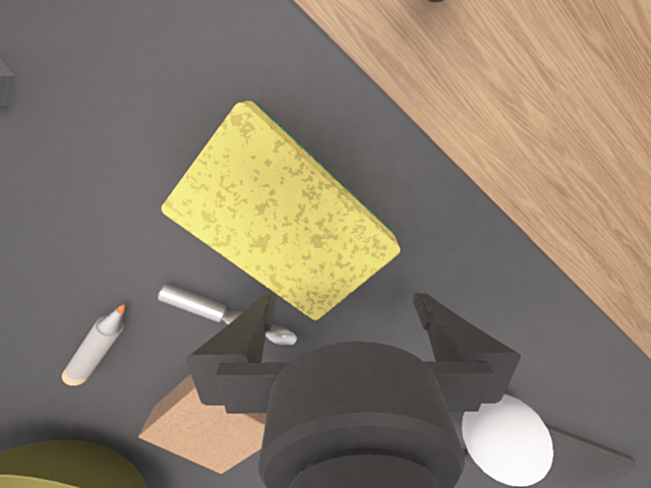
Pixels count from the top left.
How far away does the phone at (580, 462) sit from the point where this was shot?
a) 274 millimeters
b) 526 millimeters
a
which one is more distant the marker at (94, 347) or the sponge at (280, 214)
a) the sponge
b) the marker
b
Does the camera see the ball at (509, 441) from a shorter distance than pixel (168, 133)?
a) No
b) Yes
a
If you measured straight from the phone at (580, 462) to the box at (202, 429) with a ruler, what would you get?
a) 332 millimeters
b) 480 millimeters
a
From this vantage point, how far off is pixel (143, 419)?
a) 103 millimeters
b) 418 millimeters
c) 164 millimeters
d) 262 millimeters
d
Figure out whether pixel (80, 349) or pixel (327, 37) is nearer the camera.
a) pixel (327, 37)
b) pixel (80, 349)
a
